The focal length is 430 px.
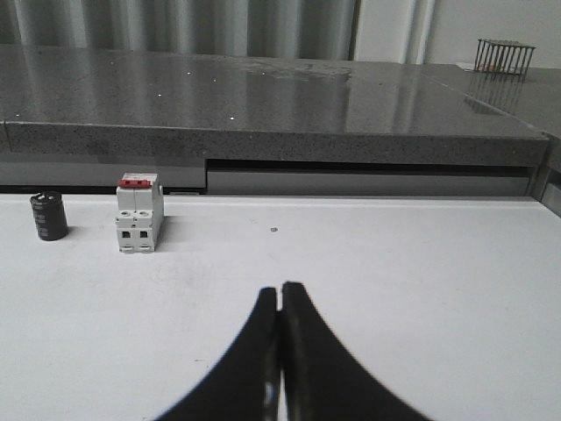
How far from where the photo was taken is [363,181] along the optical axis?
0.645m

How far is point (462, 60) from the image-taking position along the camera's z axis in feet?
4.300

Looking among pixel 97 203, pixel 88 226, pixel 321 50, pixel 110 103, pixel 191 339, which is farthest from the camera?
pixel 321 50

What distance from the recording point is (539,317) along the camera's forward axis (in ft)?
1.356

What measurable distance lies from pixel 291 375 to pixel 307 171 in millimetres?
547

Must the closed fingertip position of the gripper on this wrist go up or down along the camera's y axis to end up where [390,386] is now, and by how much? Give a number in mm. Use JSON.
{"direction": "down", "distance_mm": 110}

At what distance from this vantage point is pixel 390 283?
0.453 metres

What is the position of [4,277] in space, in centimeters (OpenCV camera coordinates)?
(-27.7, 7.6, 42.9)

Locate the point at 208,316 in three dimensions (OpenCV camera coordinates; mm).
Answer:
(-69, 105, 394)

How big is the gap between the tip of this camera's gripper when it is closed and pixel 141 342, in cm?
28.5

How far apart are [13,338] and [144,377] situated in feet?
0.405

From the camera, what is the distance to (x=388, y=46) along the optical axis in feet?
4.178

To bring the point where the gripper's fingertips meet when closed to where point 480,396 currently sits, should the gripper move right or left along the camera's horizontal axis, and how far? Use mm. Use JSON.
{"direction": "right", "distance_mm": 148}

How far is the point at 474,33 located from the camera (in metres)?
1.281

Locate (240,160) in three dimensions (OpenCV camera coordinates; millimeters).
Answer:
(-63, -59, 625)

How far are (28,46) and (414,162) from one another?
1.045m

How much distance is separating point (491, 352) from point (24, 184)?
59.5cm

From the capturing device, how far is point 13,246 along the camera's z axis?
1.571ft

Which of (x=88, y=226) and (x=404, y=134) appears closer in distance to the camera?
(x=88, y=226)

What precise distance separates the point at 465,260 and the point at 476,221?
0.368 ft

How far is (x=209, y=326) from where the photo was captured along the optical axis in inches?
15.04

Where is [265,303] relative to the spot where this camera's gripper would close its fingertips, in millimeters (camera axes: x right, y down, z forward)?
(-5, -7, -14)

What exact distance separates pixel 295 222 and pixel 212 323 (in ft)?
0.697

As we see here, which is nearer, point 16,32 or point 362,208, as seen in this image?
point 362,208

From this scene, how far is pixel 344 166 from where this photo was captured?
64.2 centimetres

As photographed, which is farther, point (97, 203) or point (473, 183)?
point (473, 183)

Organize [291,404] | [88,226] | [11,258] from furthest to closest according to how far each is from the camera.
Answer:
[88,226] → [11,258] → [291,404]
